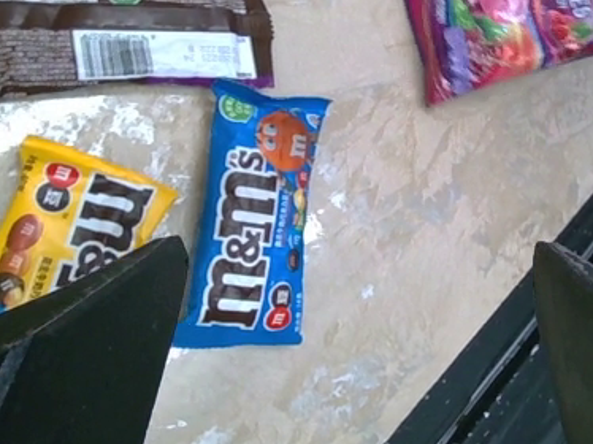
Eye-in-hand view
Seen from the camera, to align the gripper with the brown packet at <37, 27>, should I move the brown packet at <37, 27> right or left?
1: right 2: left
1
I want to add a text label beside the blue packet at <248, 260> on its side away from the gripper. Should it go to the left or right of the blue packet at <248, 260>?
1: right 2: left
2
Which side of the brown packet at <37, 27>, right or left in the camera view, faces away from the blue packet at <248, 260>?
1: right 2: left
2
